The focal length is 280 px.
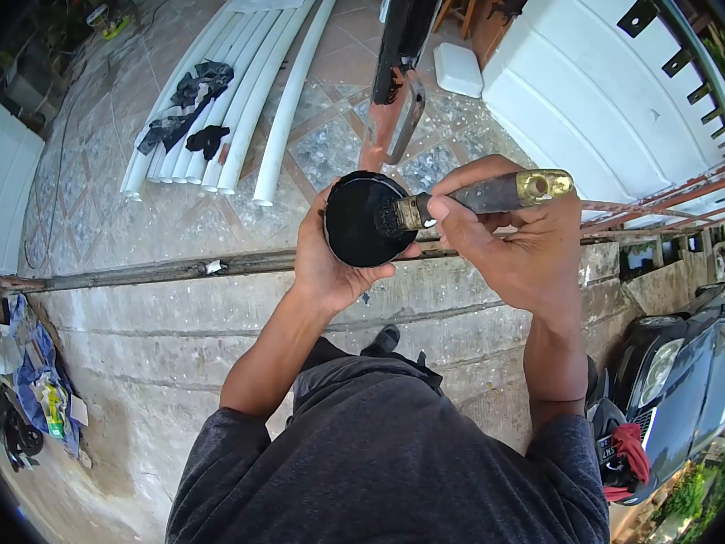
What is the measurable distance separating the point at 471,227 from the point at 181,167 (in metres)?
1.352

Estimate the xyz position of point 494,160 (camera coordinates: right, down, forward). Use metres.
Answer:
(0.072, -0.060, 0.131)

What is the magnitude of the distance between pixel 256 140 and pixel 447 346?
1.471m

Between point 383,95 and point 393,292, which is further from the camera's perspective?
point 393,292

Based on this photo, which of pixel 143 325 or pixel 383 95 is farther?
pixel 143 325

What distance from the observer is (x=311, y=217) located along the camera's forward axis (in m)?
0.254

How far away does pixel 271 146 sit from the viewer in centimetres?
107.3

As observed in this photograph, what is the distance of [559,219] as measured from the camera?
0.384 feet

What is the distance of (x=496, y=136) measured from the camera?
1329 millimetres

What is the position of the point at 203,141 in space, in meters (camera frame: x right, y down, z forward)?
(-0.737, -0.587, 1.025)

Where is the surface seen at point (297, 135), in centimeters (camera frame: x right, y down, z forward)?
(-31.8, -65.9, 121.7)

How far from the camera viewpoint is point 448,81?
3.914ft

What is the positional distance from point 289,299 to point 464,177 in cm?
19.6

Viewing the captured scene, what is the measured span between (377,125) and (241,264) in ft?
4.197

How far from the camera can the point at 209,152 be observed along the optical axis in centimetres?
103.8

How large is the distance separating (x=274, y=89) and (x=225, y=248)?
87.2 cm

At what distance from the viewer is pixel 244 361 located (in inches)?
11.89

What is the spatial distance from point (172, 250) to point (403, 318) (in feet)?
4.266

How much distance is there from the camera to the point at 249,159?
3.753ft

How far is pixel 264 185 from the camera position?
3.594ft
